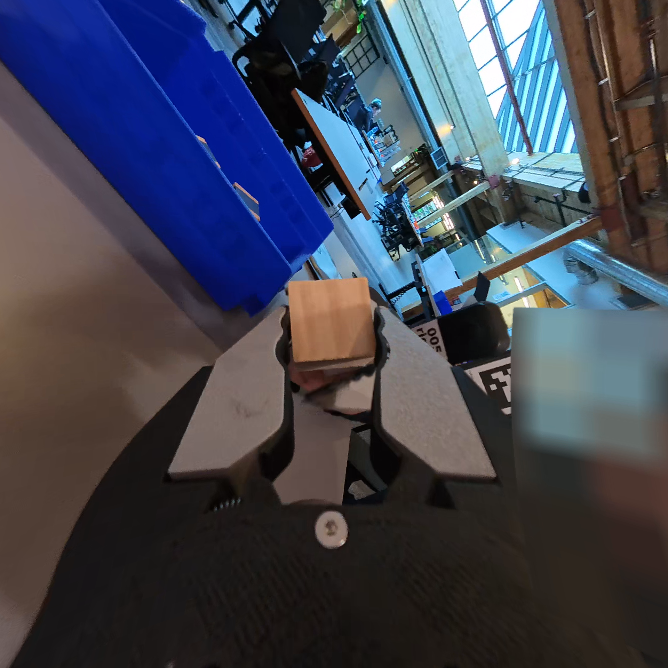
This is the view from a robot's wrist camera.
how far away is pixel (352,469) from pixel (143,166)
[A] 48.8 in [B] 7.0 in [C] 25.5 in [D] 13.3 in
C
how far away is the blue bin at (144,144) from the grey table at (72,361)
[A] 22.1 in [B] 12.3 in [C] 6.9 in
C
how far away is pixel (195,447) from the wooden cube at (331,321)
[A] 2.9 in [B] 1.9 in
A
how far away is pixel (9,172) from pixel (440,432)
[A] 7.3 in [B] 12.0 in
B
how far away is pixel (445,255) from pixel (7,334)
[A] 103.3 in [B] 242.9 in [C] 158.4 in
C
